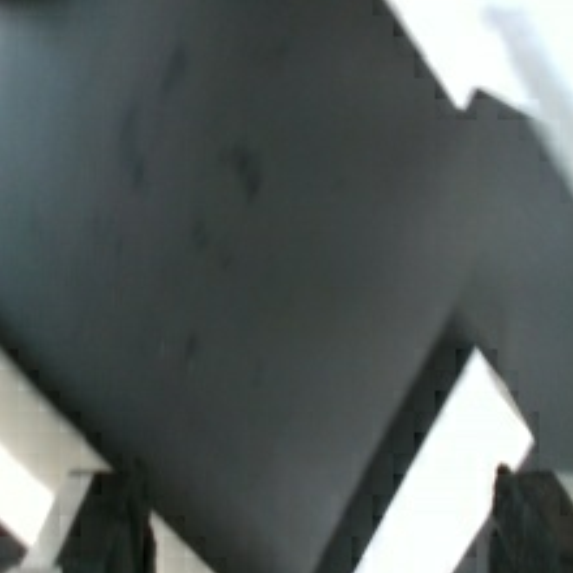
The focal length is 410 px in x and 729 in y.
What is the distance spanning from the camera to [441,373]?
0.217 metres

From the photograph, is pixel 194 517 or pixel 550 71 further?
pixel 194 517

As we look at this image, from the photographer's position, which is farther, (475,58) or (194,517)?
(194,517)

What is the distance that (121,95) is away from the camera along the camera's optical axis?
19.5 centimetres

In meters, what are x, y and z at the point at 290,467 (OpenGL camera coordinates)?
(0.002, -0.058, -0.233)

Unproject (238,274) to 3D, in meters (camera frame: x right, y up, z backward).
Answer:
(-0.025, 0.003, -0.211)

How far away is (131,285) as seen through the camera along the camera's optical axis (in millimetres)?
215

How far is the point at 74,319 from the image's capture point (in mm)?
220

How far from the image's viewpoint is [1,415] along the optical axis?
215mm

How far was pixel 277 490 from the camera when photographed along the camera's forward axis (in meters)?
0.236

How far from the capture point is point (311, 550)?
9.59 inches

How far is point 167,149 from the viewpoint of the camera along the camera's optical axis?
0.654 ft

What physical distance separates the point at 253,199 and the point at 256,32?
4.4 centimetres

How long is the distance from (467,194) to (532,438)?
3.48 inches

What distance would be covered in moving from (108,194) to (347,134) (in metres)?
0.118

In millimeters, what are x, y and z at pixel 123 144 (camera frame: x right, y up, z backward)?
(-78, 38, -200)

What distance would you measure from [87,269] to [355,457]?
0.153 metres

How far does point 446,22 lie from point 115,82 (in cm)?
15.2

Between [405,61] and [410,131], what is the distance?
1.8 centimetres

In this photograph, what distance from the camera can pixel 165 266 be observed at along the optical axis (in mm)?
212
